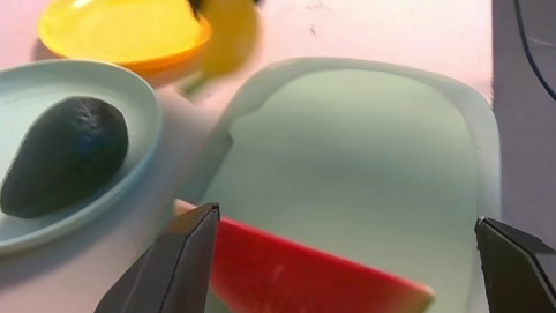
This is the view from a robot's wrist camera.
Roughly how long would you say the avocado is?
roughly 8.4 centimeters
What's the depth to the avocado?
roughly 28.3 centimeters
